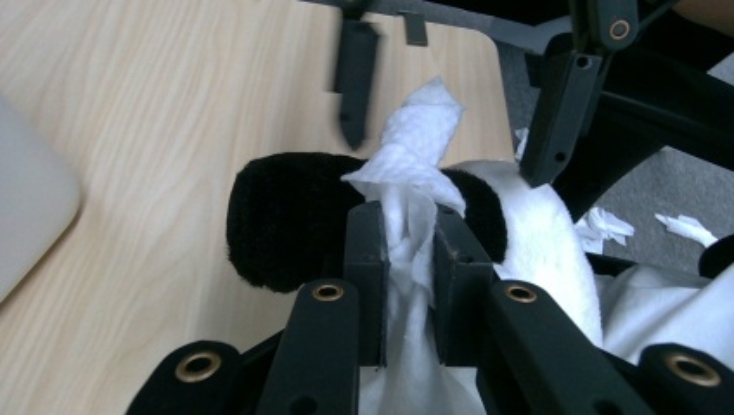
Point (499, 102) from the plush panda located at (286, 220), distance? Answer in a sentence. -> In the real scene, point (499, 102) and the plush panda located at (286, 220) are separated by 29.1 cm, point to point.
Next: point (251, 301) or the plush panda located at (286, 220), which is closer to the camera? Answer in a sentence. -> Of the plush panda located at (286, 220) and point (251, 301), the one nearer the lens is the plush panda located at (286, 220).
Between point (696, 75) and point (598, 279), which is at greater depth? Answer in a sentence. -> Comparing how far point (696, 75) and point (598, 279) are from the camera, the farther is point (598, 279).
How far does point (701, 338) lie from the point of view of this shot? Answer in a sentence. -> Seen from the camera, point (701, 338) lies at a depth of 28.6 cm.
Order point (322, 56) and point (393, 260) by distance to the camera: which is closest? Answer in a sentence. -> Looking at point (322, 56) and point (393, 260), the camera sits closer to point (393, 260).
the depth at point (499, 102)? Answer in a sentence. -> As far as I can tell, point (499, 102) is 33.9 cm from the camera.
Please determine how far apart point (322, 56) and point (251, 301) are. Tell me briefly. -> Going straight from point (322, 56) to point (251, 301) covers 22.3 cm.
